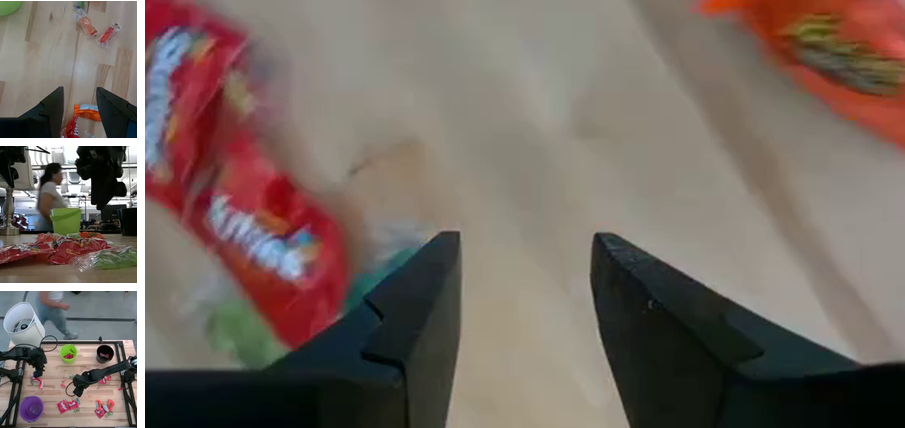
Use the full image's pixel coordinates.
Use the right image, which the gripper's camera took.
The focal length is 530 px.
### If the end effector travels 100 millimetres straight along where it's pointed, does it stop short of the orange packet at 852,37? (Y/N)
N

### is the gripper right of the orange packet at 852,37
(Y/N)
N

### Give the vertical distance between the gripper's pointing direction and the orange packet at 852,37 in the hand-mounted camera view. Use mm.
40 millimetres up

